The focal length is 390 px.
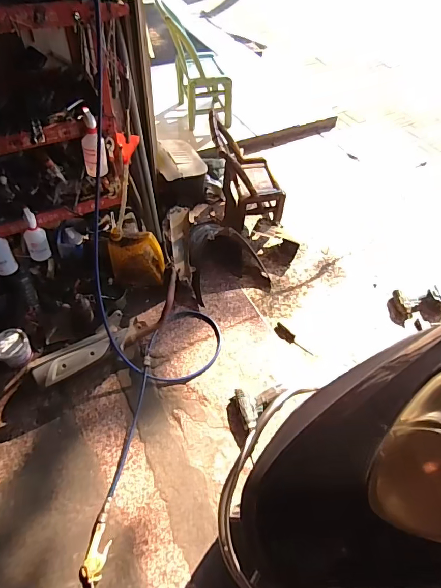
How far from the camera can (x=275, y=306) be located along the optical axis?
1.647 m

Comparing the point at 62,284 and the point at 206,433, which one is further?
the point at 62,284

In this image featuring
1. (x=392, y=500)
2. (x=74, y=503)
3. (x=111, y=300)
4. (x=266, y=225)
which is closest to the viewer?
(x=392, y=500)

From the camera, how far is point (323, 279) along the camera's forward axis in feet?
5.684

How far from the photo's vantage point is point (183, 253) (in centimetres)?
172.3

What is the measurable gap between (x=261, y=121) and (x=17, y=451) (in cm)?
213.5

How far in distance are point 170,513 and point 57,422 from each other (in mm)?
472

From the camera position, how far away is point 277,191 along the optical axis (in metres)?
1.780

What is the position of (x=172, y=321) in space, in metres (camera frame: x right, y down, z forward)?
(-0.195, 0.107, 1.582)

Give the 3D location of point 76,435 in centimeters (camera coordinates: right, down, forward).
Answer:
(-47.4, 45.6, 132.3)

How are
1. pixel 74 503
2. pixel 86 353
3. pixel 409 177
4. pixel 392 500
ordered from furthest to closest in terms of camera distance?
1. pixel 409 177
2. pixel 86 353
3. pixel 74 503
4. pixel 392 500

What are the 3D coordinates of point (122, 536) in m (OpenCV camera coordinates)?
(-0.277, 0.682, 1.173)

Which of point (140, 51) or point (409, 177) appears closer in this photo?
point (140, 51)

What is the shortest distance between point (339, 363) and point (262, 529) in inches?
31.44

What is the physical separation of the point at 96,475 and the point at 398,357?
978 mm

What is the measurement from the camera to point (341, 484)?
2.660 feet

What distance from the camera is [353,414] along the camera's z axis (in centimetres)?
80.5

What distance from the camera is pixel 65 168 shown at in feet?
4.570

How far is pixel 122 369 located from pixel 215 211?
913mm

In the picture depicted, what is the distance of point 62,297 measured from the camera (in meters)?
1.577

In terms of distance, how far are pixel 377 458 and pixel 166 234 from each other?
1309mm

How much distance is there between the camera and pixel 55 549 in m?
1.154
